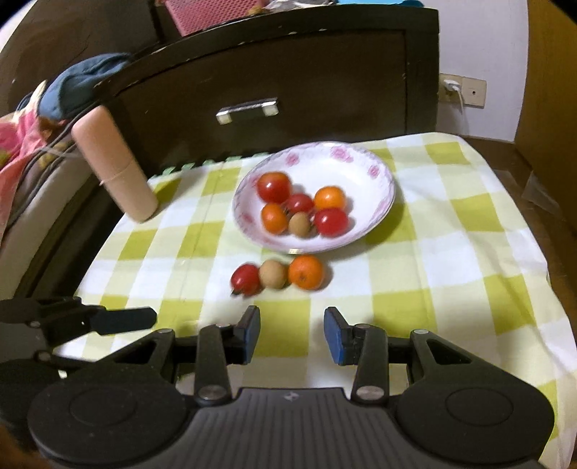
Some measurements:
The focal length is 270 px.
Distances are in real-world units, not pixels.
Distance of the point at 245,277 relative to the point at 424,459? 23.1 centimetres
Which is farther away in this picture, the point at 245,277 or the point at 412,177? The point at 412,177
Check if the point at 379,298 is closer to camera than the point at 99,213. Yes
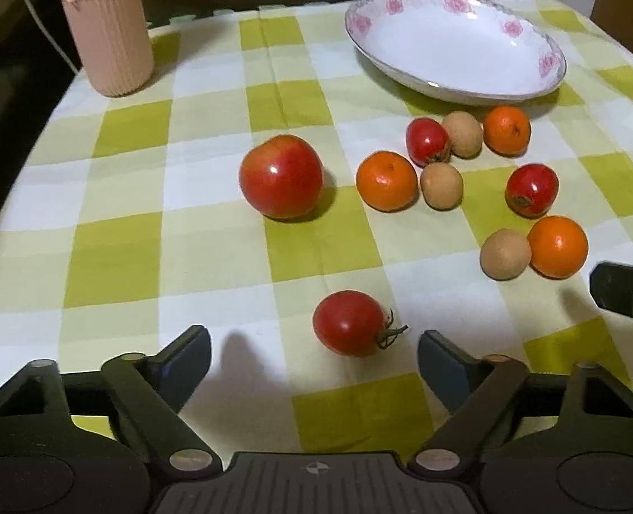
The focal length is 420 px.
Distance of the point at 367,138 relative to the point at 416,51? 11.9 centimetres
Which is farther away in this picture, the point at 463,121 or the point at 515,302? The point at 463,121
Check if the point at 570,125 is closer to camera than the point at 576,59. Yes
